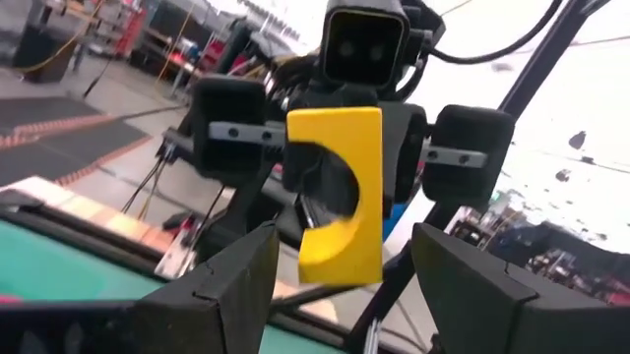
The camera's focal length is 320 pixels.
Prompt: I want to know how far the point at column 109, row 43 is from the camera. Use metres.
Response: 4.656 m

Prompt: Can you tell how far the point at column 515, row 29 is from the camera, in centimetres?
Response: 351.6 cm

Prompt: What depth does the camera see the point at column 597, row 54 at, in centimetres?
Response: 327.9 cm

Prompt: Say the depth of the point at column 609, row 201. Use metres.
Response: 3.443 m

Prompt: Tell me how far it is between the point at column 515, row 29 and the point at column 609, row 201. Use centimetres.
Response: 214.6 cm

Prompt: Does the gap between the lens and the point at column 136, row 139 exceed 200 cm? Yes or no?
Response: yes

